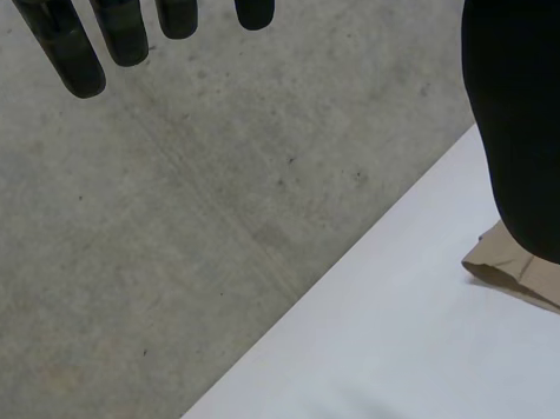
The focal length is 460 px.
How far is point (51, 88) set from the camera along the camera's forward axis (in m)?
0.613

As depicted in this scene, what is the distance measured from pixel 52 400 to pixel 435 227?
20.96 inches

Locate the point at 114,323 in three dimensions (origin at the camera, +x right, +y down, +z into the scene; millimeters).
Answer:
(-222, 153, 619)

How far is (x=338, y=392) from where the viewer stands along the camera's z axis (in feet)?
1.385

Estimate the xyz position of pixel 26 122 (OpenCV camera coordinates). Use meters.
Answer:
(-0.336, -0.115, 0.599)

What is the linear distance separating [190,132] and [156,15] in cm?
17.8

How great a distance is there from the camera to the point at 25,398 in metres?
0.577

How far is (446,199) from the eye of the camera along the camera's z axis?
2.054ft

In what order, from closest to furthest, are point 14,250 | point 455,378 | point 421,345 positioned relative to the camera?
point 455,378
point 421,345
point 14,250

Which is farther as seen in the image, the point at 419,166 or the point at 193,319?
the point at 419,166

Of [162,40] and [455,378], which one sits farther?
[162,40]

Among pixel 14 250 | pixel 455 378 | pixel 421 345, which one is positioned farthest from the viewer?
pixel 14 250

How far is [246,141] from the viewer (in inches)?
27.49

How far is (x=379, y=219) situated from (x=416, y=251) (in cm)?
21.1

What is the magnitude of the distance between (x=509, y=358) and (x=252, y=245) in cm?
42.4

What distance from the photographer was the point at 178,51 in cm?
67.4

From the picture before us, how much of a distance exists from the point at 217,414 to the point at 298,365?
0.417ft

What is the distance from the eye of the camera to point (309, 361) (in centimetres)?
51.1

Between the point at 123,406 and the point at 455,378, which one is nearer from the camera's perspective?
the point at 455,378

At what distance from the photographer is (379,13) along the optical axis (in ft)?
2.604

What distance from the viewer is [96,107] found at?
0.630 m

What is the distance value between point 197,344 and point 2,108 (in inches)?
16.20

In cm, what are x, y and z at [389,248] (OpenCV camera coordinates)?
(14.6, 5.2, 62.1)
